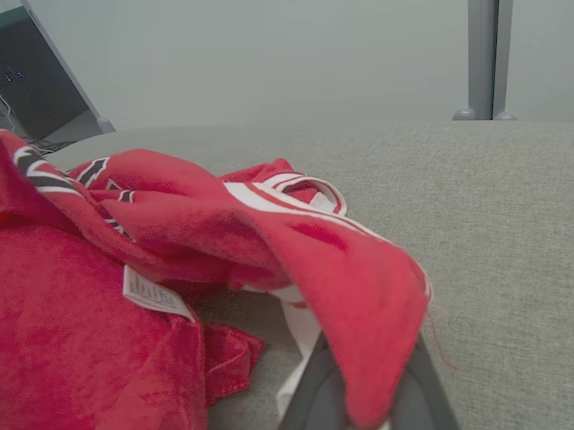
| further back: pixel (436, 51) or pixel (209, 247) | pixel (436, 51) |
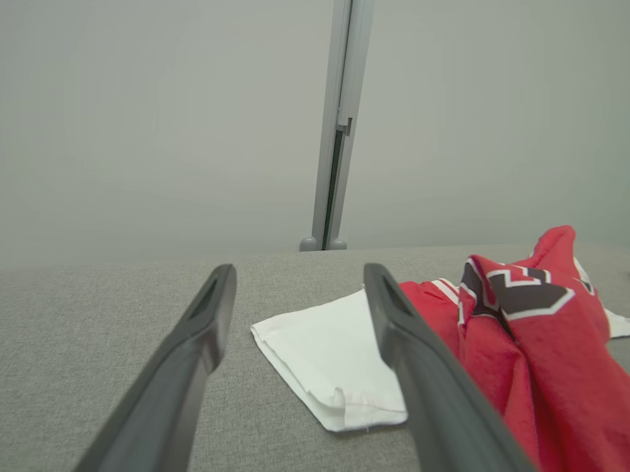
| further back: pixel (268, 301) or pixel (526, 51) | pixel (526, 51) |
